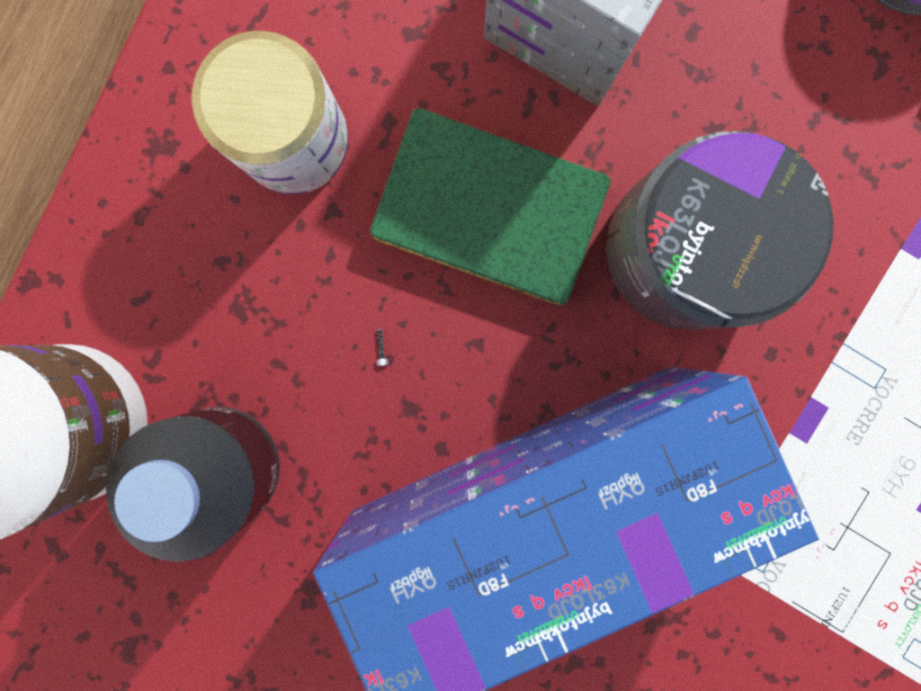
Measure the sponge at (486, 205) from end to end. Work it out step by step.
Physical size ~ 9.7 cm
Edge pixels: (391, 171), (589, 242)
Size in pixels = sqrt((589 - 391)**2 + (242 - 171)**2) = 210 px
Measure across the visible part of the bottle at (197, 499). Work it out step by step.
Physical size ~ 5.7 cm
Edge pixels: (175, 417), (212, 551)
Size in pixels = sqrt((212 - 175)**2 + (551 - 417)**2) = 139 px
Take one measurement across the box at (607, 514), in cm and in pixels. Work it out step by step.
Physical size ~ 16.7 cm
Edge pixels: (342, 635), (775, 439)
Size in pixels = sqrt((775 - 342)**2 + (635 - 439)**2) = 475 px
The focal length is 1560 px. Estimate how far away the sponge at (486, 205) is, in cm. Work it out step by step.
Distance = focal length * physical size / size in pixels = 1560 * 9.7 / 210 = 72.1 cm
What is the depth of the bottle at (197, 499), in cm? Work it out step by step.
Distance = focal length * physical size / size in pixels = 1560 * 5.7 / 139 = 64.0 cm
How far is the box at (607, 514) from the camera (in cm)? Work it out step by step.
Distance = focal length * physical size / size in pixels = 1560 * 16.7 / 475 = 54.8 cm
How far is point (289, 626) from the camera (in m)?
0.749
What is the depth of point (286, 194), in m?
0.748
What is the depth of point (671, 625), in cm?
74.9
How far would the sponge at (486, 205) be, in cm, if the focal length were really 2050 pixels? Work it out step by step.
Distance = focal length * physical size / size in pixels = 2050 * 9.7 / 210 = 94.7 cm
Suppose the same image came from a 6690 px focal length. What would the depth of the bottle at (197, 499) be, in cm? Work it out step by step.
Distance = focal length * physical size / size in pixels = 6690 * 5.7 / 139 = 274.3 cm
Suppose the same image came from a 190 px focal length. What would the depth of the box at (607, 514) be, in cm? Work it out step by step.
Distance = focal length * physical size / size in pixels = 190 * 16.7 / 475 = 6.7 cm
